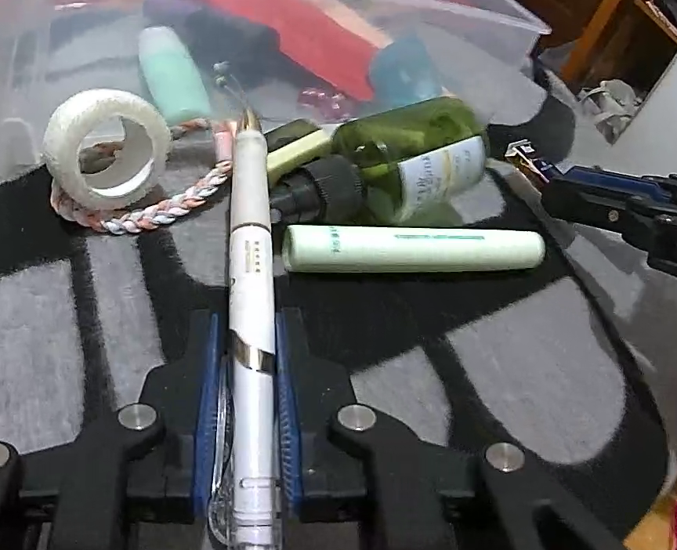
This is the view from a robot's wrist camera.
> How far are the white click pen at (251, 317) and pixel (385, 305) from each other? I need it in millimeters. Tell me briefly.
Approximately 63 millimetres.
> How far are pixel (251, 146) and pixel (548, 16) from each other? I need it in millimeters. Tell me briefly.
Approximately 2447 millimetres.
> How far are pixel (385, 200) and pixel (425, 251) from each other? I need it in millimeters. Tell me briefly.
Approximately 23 millimetres.
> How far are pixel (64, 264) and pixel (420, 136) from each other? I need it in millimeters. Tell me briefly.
Approximately 129 millimetres.
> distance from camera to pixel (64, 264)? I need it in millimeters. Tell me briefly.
134 millimetres.
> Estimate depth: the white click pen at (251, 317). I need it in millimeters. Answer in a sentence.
I'd estimate 113 millimetres.
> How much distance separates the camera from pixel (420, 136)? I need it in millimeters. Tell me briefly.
166 millimetres, roughly.
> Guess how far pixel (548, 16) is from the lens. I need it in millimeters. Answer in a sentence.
The depth is 1979 millimetres.
